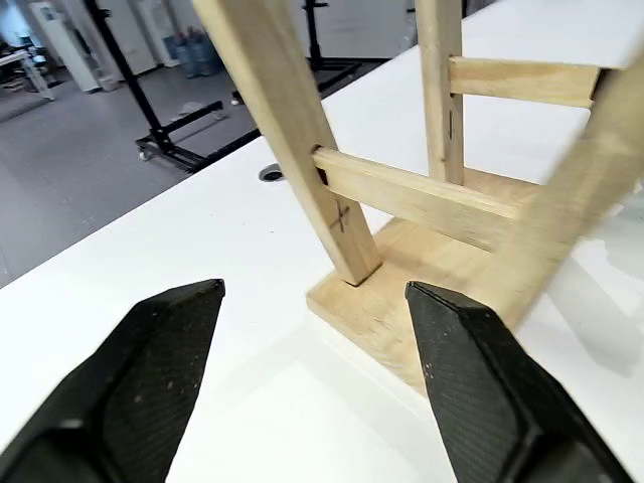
At what distance from the camera does the spot at (383, 259) appear (millimetres)? Reply in plain English. The depth at the spot at (383, 259) is 272 mm.
The spot at (268, 421) from the spot at (361, 343), distance (millimetres)? Reply in plain English. Taking depth into account, the spot at (268, 421) and the spot at (361, 343) are 87 mm apart.
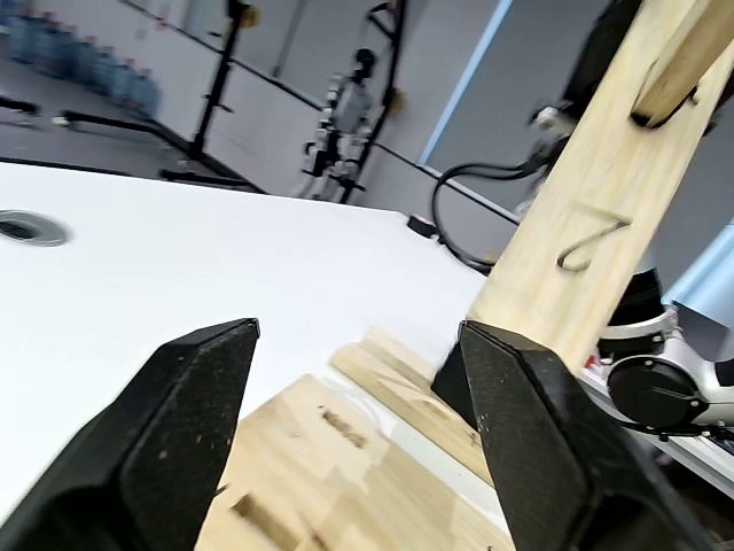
At what distance from the camera does the spot at (31, 231) appear (millimetres)? Reply in plain English. The depth at the spot at (31, 231) is 294 mm.
The spot at (454, 522) from the spot at (368, 475), distance (millimetres)? Reply in plain English. Taking depth into account, the spot at (454, 522) and the spot at (368, 475) are 63 mm apart.
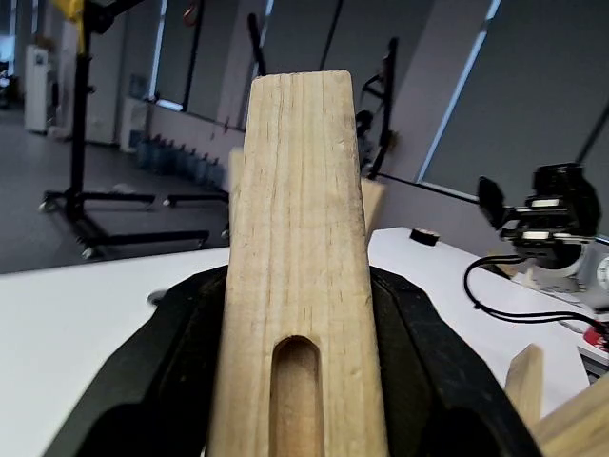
At what distance from the camera does the spot at (278, 426) appear (millimetres)? Reply in plain English. The depth at the spot at (278, 426) is 66 mm.
The spot at (540, 253) from the spot at (278, 426), distance (millimetres)? Reply in plain English. Taking depth into account, the spot at (540, 253) and the spot at (278, 426) are 352 mm apart.
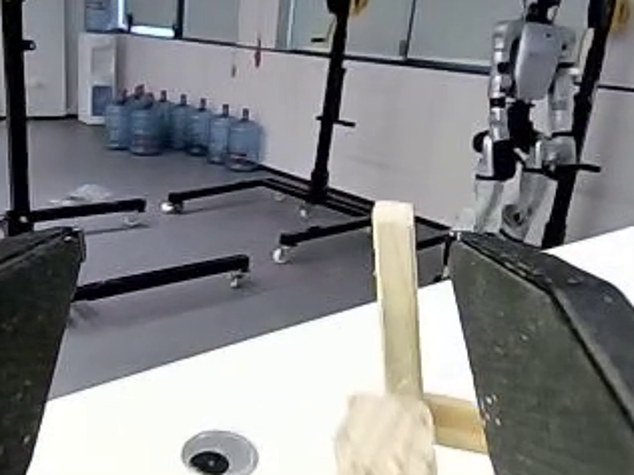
At what distance from the camera does the spot at (546, 355) appear (millimetres)? Reply in plain English. The depth at the spot at (546, 355) is 72 mm.
The spot at (546, 355) from the spot at (7, 385), distance (millimetres)? Reply in plain English. Taking depth into account, the spot at (546, 355) and the spot at (7, 385) are 64 mm apart.
